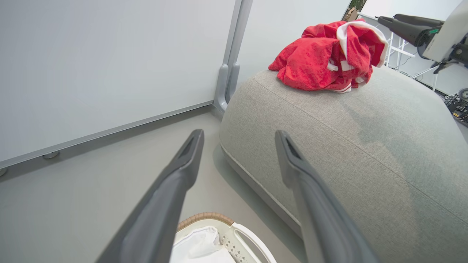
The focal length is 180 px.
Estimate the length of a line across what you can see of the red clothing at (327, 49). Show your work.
True size ≈ 14.2 cm
Opposite edges: (325, 24), (331, 89)
Size in the image = √((331 − 325)² + (89 − 24)²) = 65 px
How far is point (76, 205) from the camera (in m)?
0.399
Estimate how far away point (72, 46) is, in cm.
34.5
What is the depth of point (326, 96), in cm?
37.8
